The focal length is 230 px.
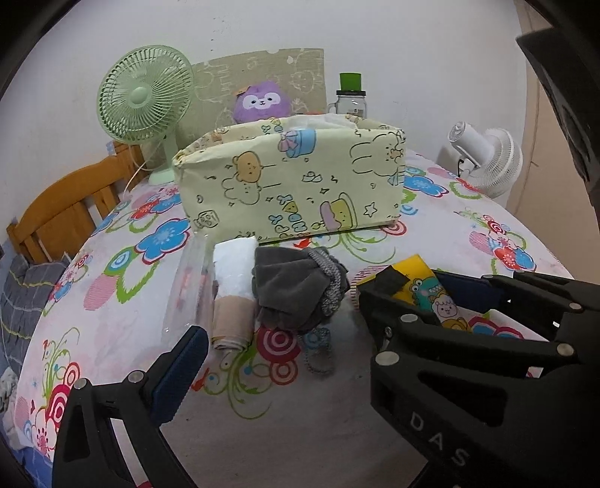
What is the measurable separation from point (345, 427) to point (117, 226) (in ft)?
1.38

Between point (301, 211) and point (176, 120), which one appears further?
point (176, 120)

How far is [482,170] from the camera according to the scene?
0.54 m

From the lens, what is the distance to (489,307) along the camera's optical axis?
94 millimetres

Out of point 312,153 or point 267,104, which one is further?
point 267,104

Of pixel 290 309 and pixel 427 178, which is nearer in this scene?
pixel 290 309

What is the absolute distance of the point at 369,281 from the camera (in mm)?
137

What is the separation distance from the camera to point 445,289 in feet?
0.40

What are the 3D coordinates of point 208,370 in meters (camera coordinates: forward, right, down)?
(0.125, -0.059, 0.068)

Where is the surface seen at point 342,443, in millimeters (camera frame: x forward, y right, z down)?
(89, 20, 91)

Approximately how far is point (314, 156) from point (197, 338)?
5.74 inches

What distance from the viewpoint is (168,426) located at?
0.09m

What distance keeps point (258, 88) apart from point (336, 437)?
657mm

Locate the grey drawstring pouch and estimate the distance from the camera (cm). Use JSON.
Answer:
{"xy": [296, 285], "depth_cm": 12.9}

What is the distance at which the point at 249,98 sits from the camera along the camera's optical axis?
1.458 feet

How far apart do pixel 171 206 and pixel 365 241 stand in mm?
298

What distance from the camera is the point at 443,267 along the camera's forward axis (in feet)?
0.57

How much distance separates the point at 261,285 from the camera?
129 mm
